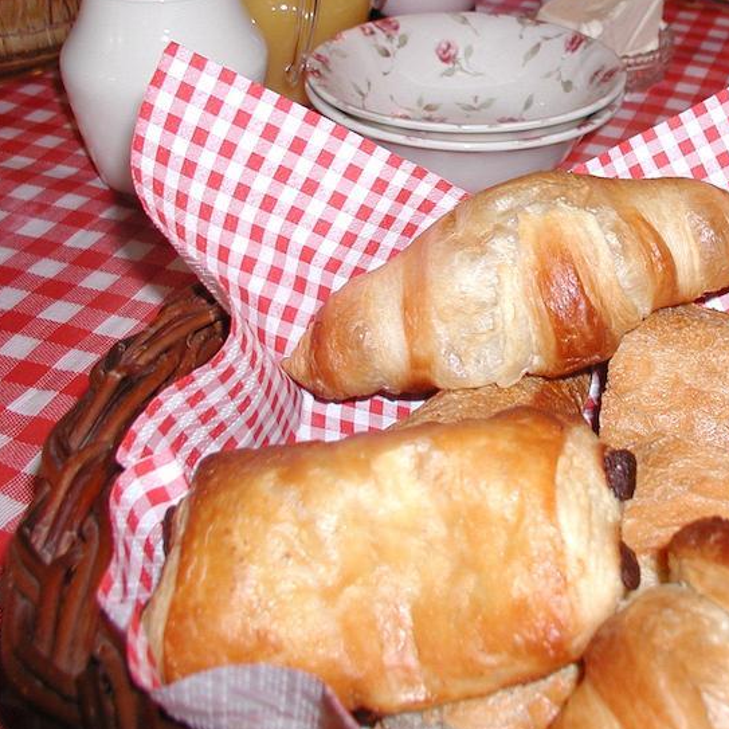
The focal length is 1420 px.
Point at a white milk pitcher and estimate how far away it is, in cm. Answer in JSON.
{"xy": [148, 8], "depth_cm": 64.2}
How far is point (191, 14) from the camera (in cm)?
64.7
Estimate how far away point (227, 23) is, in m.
0.66
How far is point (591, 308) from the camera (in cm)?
52.5
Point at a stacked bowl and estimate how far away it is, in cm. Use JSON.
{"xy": [467, 90], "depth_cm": 72.9}
